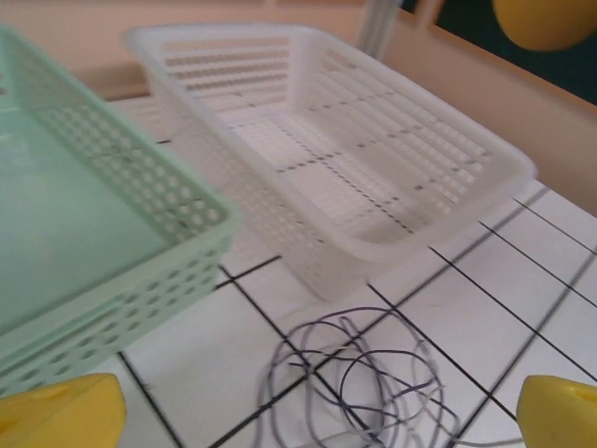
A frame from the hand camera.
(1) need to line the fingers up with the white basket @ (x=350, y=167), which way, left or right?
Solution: Right.
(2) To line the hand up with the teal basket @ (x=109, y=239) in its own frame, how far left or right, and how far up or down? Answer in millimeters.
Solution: 171mm left, 68mm down.
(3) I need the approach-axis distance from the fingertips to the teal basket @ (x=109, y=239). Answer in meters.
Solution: 0.227m.
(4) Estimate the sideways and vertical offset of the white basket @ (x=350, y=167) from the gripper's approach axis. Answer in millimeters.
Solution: 39mm right, 60mm down.
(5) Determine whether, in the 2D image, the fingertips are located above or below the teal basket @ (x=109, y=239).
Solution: Below.
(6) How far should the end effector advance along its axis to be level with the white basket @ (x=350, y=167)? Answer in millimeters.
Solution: 416mm.
